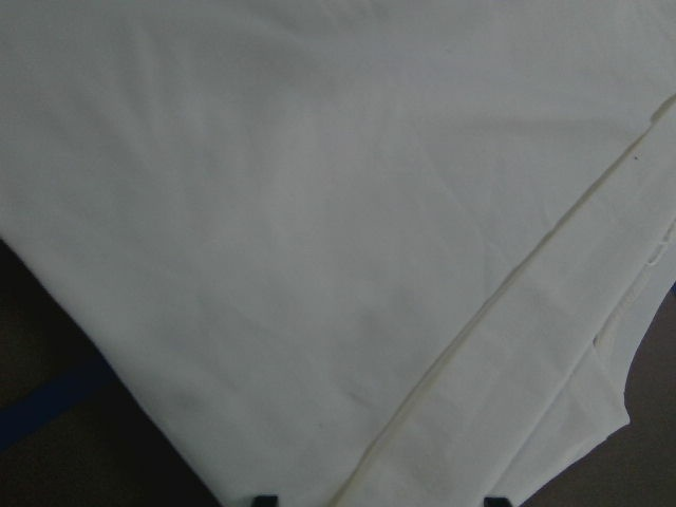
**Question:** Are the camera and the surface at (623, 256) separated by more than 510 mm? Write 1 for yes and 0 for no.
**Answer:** 0

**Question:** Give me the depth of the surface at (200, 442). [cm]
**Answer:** about 15.6 cm

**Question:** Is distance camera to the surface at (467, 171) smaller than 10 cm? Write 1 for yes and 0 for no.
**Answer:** 0

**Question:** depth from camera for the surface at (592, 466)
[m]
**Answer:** about 0.235 m

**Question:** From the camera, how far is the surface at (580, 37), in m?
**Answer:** about 0.281 m

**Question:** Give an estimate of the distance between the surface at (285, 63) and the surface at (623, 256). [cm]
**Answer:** about 20.6 cm

